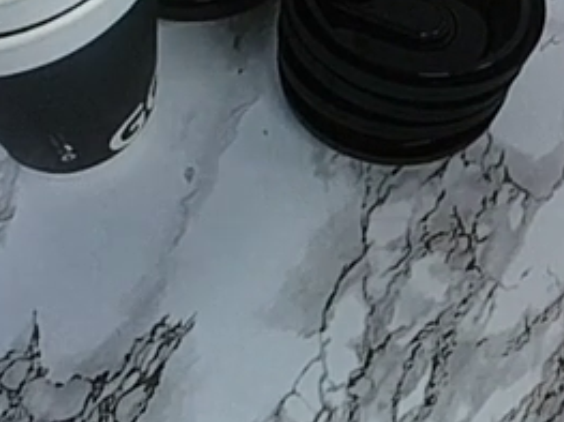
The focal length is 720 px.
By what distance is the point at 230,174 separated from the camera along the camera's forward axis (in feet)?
0.902

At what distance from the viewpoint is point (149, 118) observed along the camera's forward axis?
282 mm

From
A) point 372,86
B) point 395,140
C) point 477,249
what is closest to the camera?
point 372,86

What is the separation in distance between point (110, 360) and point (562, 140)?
202 millimetres

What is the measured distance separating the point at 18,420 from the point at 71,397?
0.022 m

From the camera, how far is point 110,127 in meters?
0.240

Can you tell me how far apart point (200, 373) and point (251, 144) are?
0.292 feet

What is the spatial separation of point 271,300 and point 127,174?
0.241ft

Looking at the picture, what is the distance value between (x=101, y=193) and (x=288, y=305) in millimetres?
82

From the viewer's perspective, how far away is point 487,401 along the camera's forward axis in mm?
248

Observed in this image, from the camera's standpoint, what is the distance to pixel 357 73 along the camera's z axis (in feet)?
0.733

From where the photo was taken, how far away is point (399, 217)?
0.272 meters

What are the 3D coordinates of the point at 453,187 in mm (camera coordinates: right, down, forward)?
(67, -10, 278)

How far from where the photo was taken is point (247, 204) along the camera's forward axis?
0.271 m

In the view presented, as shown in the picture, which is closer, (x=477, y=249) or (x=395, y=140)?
(x=395, y=140)

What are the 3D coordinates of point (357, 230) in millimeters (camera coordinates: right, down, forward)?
(28, 7, 270)

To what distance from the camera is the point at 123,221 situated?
266 mm

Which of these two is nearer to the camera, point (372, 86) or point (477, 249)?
point (372, 86)

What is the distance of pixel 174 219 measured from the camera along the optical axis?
26.7 centimetres

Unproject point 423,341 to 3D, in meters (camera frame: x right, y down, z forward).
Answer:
(0.051, 0.047, 0.256)

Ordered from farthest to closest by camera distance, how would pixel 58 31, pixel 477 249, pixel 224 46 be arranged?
pixel 224 46, pixel 477 249, pixel 58 31

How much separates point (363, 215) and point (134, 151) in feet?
0.300
